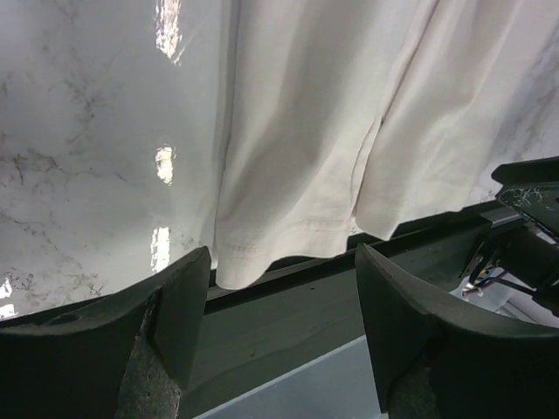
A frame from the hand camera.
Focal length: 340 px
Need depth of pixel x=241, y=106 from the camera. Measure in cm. Its depth is about 15 cm.
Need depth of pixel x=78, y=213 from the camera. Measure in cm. Its depth is about 14 cm.
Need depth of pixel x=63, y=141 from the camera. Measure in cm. Its depth is about 12 cm.
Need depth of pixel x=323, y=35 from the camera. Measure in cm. Its depth is about 15 cm.
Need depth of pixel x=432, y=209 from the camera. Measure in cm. Its depth is about 31 cm.
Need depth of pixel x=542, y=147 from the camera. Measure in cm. Its depth is about 38 cm.
